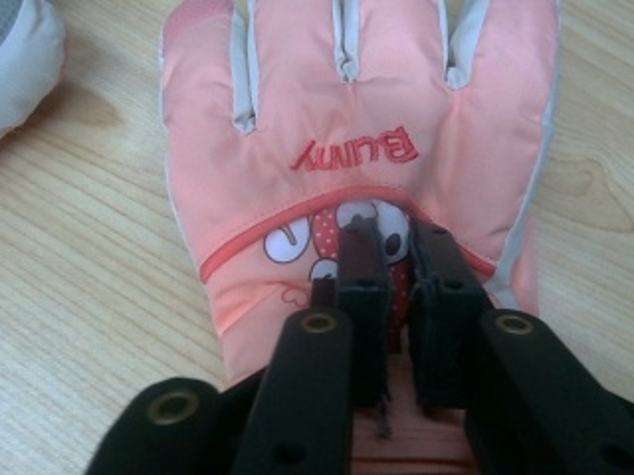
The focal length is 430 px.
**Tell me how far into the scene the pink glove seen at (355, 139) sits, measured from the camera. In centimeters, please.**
9.6 cm or so.

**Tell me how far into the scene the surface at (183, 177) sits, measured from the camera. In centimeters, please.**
9.8 cm or so.

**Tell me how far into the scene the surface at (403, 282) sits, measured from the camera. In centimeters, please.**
9.1 cm or so.

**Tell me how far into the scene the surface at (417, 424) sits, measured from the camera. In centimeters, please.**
8.0 cm or so.

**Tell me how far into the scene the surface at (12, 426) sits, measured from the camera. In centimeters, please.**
11.4 cm or so.

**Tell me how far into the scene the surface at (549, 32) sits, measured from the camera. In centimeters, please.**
11.0 cm or so.

